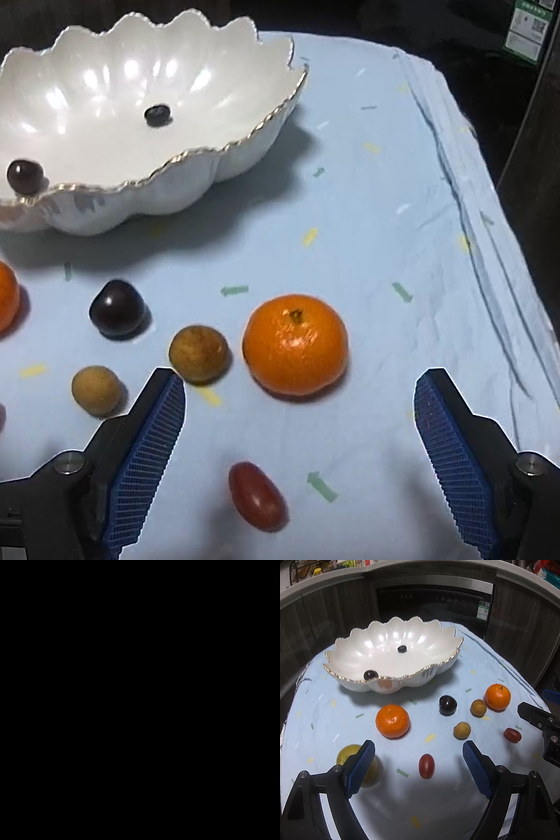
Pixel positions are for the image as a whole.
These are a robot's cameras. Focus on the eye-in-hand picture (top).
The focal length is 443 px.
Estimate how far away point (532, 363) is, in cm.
20.0
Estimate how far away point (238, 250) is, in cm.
25.4
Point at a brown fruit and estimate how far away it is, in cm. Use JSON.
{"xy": [201, 354], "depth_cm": 18.4}
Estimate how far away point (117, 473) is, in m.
0.073
